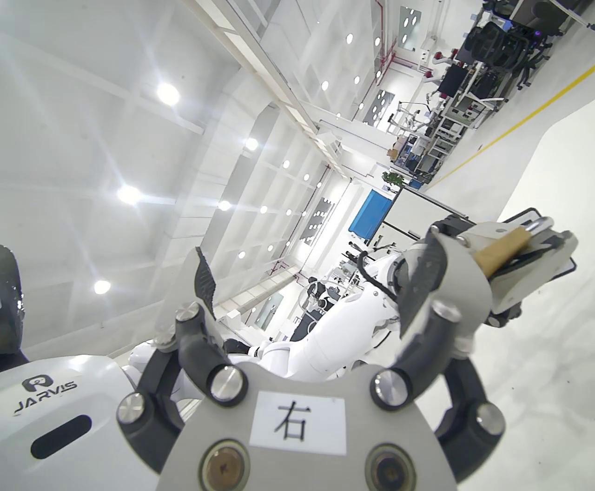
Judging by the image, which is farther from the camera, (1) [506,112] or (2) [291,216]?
(2) [291,216]

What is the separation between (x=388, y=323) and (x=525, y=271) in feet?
0.763

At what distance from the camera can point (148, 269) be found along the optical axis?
4.061m

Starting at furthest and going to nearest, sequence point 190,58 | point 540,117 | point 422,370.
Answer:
point 190,58 > point 540,117 > point 422,370

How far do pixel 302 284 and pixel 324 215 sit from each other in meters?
2.169

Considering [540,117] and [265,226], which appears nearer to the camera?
[540,117]

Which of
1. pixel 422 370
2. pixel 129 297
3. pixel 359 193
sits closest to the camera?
pixel 422 370

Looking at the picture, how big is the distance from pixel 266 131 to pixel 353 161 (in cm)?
304.1

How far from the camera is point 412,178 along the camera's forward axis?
18.576 feet

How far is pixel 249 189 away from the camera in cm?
494.2

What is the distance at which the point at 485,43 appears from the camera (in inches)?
115.60

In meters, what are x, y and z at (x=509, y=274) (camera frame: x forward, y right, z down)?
(0.108, 0.106, 0.020)

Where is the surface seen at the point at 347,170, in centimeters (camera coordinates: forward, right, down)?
(660.4, 140.3, -193.5)

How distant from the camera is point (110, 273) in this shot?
356.7 centimetres

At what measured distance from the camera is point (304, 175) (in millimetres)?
6297

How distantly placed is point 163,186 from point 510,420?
440.2 cm

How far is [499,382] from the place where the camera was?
10.40 inches

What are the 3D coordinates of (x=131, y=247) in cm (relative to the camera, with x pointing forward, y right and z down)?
(368.7, -291.1, 19.8)

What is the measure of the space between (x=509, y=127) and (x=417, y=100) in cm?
370.4

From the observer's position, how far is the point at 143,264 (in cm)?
396.8

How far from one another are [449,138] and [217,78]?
16.622ft

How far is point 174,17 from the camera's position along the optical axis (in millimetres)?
2641

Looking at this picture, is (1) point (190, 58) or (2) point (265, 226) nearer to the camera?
(1) point (190, 58)
